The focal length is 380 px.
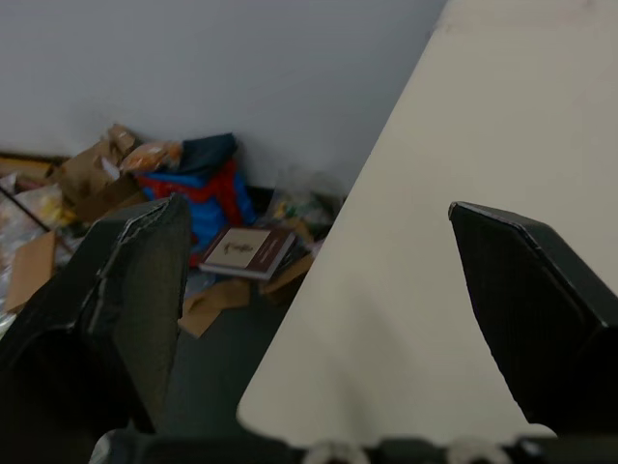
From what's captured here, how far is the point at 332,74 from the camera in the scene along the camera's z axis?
0.836m

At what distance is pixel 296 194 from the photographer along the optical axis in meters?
1.041

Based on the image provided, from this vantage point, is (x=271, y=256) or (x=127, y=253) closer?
(x=127, y=253)

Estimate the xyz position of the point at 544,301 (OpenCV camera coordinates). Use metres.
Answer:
(0.041, 0.012, 0.065)

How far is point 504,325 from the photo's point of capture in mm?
77

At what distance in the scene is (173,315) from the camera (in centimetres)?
8.0

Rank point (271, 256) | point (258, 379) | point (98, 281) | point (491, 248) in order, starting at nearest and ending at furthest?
point (98, 281), point (491, 248), point (258, 379), point (271, 256)

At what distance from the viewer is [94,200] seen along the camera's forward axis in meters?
0.982

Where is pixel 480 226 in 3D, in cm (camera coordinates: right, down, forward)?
(3.9, -0.1, 8.7)

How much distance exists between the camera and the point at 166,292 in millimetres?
76

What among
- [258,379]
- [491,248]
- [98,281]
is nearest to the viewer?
[98,281]

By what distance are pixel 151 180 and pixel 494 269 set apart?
1.014m

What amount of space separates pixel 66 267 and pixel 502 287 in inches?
3.17

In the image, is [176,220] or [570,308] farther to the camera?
[176,220]

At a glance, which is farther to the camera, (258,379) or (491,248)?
(258,379)

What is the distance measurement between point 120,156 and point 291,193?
506 mm

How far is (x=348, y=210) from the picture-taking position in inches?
9.38

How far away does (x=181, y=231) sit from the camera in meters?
0.088

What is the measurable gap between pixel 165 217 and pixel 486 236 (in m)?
0.069

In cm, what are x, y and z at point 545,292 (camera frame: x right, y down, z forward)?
(4.1, 1.1, 6.5)

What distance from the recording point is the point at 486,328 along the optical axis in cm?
8.6

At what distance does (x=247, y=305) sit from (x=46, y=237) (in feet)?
1.623
